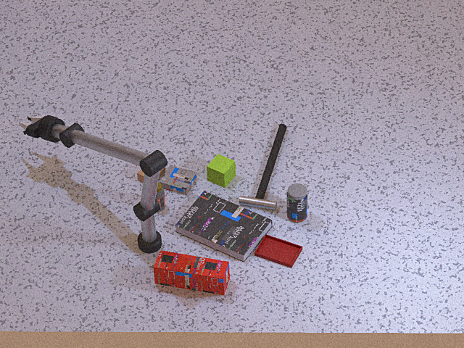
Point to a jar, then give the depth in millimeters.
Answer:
(296,203), 5234 millimeters

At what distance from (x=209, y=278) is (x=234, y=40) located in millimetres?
1073

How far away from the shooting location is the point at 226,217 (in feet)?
17.334

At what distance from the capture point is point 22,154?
5.529 m

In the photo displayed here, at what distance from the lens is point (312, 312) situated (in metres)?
5.063

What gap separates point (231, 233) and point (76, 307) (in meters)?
0.503

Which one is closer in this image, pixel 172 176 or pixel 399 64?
pixel 172 176

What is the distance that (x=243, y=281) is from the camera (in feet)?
16.894

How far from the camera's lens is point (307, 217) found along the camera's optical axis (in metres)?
5.306

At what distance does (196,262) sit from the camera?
5107mm

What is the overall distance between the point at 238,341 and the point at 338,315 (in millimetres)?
3259

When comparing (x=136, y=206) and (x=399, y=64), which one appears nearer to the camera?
(x=136, y=206)

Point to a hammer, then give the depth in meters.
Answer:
(266, 176), 5.399 meters

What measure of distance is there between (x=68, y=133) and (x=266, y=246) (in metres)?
0.661

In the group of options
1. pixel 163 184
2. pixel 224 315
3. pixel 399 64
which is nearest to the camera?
pixel 224 315

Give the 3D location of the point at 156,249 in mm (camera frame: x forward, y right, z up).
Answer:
(5226, -219, -219)

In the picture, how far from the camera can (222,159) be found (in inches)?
212.72

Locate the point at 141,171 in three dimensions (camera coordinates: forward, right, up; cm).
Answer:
(542.0, -27.3, 0.8)

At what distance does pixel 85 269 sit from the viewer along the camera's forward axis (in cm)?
519.8
